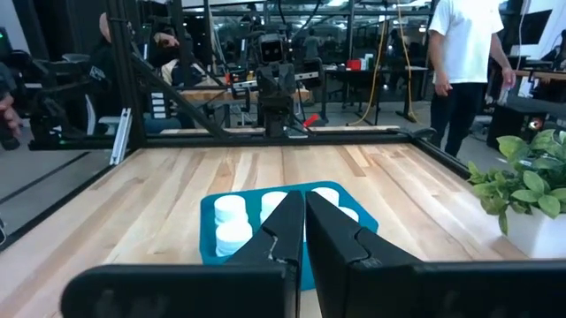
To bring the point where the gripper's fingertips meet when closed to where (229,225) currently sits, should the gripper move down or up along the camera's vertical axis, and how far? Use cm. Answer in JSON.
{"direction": "down", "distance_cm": 5.2}

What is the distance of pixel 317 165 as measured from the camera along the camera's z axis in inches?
25.27

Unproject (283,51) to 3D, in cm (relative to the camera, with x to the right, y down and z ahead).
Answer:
(0.5, -21.0, 57.0)

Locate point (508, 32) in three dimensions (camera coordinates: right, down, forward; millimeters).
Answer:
(2818, -1548, 3518)

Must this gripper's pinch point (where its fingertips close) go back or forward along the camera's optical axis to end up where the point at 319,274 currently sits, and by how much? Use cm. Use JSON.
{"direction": "back", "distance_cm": 2.5}

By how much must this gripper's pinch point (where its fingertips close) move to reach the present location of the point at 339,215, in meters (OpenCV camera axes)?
(0.006, -0.002, -0.027)

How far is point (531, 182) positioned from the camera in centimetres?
30.8

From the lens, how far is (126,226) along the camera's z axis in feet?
1.378

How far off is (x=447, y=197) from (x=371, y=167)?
6.58 inches

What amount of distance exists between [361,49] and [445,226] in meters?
3.881

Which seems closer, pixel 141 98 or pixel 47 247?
pixel 47 247

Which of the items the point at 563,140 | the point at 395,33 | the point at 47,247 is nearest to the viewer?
the point at 563,140

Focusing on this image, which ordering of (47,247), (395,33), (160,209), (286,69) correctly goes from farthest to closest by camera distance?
(395,33)
(286,69)
(160,209)
(47,247)

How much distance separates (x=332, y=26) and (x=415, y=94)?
4.939 feet

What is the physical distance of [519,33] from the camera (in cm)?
337.9

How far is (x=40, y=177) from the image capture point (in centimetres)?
256.4

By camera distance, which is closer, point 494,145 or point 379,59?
point 494,145

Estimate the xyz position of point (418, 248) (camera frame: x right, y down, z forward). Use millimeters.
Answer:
(178, 118, 369)

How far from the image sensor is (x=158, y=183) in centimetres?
55.9

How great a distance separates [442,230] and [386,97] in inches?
155.94

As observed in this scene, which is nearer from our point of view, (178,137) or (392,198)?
(392,198)

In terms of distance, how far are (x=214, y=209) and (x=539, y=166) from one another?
0.372 metres

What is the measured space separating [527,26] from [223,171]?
426.2 cm

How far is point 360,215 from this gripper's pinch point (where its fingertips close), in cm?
23.0

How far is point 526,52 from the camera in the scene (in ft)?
10.760

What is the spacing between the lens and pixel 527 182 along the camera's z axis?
30.9 cm

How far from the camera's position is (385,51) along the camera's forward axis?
3779 mm
